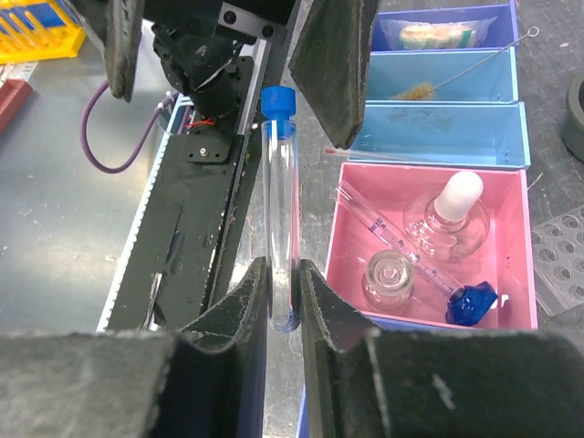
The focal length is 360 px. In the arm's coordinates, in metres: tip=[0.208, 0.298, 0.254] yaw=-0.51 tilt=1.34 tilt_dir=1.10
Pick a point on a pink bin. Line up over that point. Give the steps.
Pink bin: at (504, 264)
Where the gripper would land: (285, 269)
Offset right in the picture ≈ 0.171 m
Offset up in the picture ≈ 0.063 m
Picture right, in the arm's axes = (cos(yaw), sin(yaw)) = (cos(-0.51), sin(-0.51)) = (0.873, -0.488)
Picture up, in the arm's axes = (-sin(yaw), cos(yaw)) = (0.488, 0.873)
Move = offset right × picture right + offset up × picture up = 0.171 × (0.873, -0.488) + 0.063 × (0.488, 0.873) = (0.180, -0.028) m
Goal = tip + move = (0.208, 0.298) + (0.180, -0.028) = (0.388, 0.270) m
Distance to move = √(0.180² + (-0.028)²) = 0.182 m
Lined up already (within 0.02 m)? 0.182 ≥ 0.02, so no
